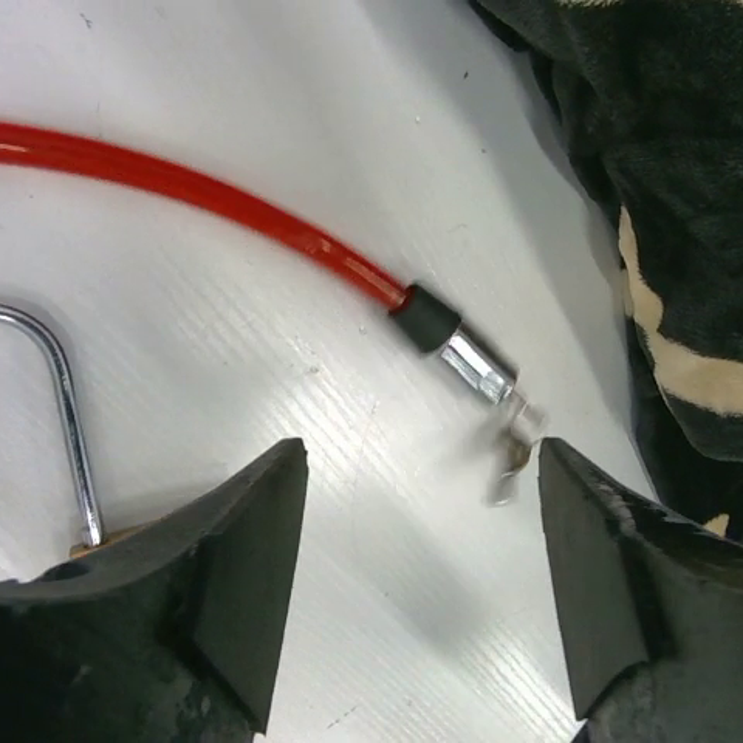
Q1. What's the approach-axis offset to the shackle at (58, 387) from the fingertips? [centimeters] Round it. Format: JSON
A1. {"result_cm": 4}

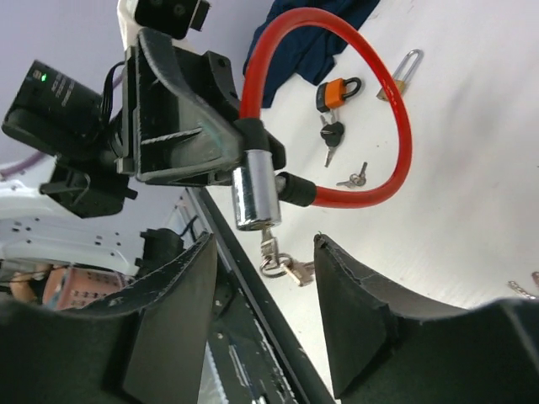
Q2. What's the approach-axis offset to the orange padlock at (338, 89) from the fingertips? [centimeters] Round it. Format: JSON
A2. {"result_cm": 36}

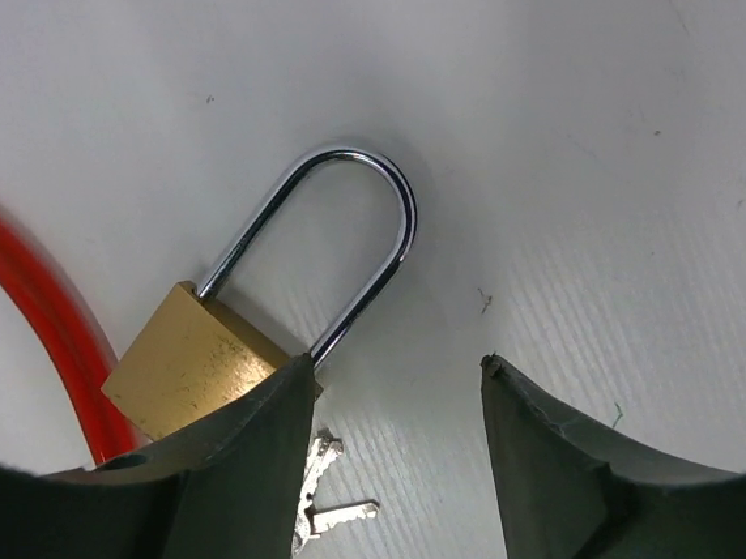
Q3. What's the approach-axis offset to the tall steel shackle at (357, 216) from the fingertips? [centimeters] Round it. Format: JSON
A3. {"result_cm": 4}

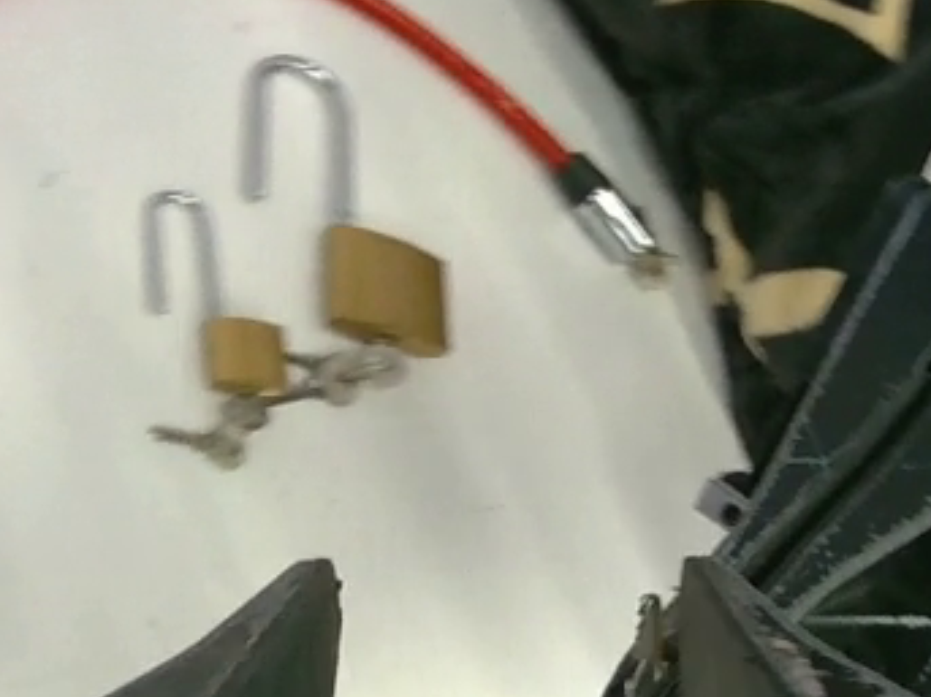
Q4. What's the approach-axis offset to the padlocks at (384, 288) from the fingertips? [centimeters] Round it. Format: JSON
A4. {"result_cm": 25}

